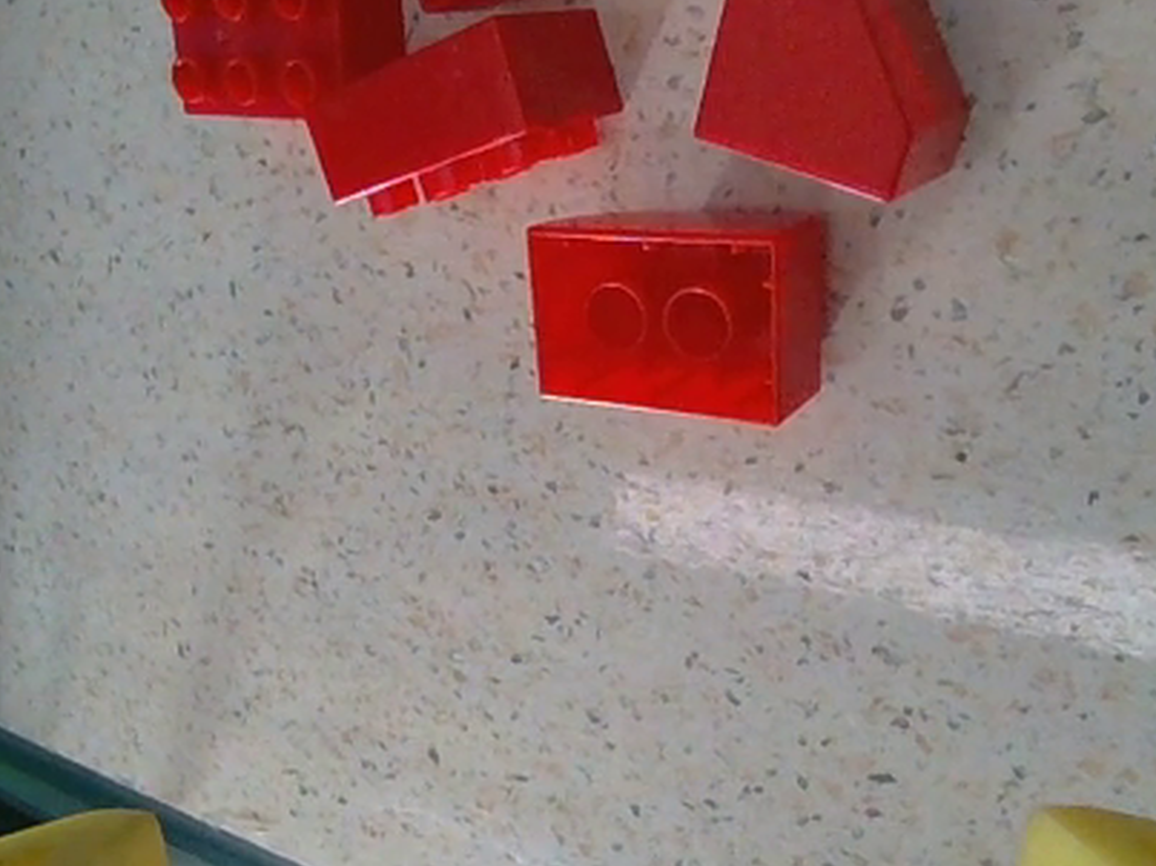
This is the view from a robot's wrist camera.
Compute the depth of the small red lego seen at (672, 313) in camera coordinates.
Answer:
0.191 m.
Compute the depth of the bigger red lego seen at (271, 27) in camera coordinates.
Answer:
0.220 m.
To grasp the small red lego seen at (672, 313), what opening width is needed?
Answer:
0.033 m.
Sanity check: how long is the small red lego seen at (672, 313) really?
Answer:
0.051 m.
